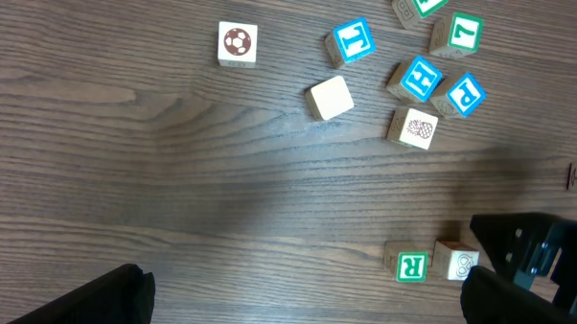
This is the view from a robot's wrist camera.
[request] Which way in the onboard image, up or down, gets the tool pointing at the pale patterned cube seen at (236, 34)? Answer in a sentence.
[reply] In my own camera frame, to point at the pale patterned cube seen at (236, 34) I have to go up.
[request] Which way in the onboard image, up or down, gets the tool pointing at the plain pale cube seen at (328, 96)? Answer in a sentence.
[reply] In my own camera frame, to point at the plain pale cube seen at (328, 96) I have to go up.
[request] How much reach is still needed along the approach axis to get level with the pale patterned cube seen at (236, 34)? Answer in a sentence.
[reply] In the pointing direction, the distance still to close between the jaws and the pale patterned cube seen at (236, 34) is 20.1 cm.
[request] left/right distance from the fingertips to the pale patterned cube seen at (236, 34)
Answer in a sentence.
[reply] The side-to-side move that centers the gripper on the pale patterned cube seen at (236, 34) is 4.7 cm left.
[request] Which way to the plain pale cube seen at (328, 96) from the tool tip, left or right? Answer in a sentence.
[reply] To line up with the plain pale cube seen at (328, 96), the gripper must shift right.
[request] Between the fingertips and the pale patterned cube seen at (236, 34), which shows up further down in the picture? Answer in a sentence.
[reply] In the picture, the fingertips appear further down.
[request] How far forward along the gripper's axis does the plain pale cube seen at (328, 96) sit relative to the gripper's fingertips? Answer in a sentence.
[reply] The approach-axis offset between the TCP and the plain pale cube seen at (328, 96) is 19.5 cm.
